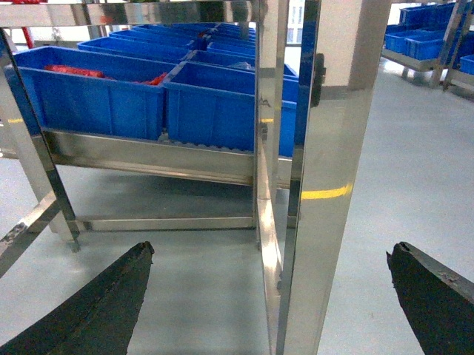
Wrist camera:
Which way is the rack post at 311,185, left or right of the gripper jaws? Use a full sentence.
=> To center on the rack post at 311,185, the arm must translate right.
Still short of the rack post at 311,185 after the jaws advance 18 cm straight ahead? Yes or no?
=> No.
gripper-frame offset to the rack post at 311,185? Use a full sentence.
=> The hand-frame displacement from the fingertips to the rack post at 311,185 is 3.8 cm to the right, 3.5 cm down and 10.6 cm forward.
